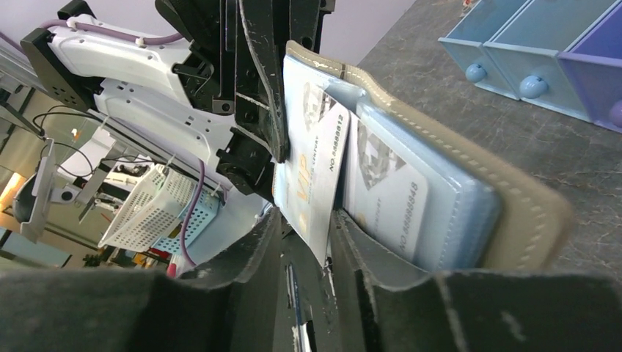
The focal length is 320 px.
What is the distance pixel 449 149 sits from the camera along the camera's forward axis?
0.09 m

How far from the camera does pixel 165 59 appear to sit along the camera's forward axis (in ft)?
1.13

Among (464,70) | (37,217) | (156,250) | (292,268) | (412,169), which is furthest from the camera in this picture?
(156,250)

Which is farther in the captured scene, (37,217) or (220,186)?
(220,186)

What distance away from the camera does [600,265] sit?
195mm

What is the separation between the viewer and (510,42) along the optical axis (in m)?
0.27

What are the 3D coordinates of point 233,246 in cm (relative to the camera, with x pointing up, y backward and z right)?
(-2.1, -9.6, -2.3)

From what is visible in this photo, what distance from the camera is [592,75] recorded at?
0.654 feet

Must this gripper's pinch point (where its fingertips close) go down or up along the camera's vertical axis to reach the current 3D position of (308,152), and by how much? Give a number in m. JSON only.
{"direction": "up", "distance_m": 0.029}

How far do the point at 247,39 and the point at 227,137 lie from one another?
1.028 feet

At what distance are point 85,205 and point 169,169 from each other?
0.773 ft

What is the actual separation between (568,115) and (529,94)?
3.7 centimetres

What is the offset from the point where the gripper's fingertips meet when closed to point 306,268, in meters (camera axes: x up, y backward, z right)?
(-0.105, -0.272, -0.003)

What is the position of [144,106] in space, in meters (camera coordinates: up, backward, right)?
(0.101, -0.453, -0.238)

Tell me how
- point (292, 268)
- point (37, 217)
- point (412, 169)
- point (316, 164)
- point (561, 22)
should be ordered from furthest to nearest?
point (37, 217) → point (292, 268) → point (561, 22) → point (316, 164) → point (412, 169)

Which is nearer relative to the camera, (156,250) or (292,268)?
(292,268)

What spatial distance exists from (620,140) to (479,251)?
0.770 ft

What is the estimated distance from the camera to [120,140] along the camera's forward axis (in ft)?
2.51

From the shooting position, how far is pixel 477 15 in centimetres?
33.1

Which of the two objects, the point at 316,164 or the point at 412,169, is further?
the point at 316,164

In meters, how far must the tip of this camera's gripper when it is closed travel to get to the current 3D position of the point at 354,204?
0.03

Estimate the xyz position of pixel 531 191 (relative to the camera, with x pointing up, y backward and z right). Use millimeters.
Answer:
(-3, -69, 49)

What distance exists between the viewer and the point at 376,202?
0.11m

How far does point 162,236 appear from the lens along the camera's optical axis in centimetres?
85.5

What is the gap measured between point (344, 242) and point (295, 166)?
75 millimetres

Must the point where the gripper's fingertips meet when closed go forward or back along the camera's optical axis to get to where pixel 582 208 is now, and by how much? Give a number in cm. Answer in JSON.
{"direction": "forward", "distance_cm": 6.9}
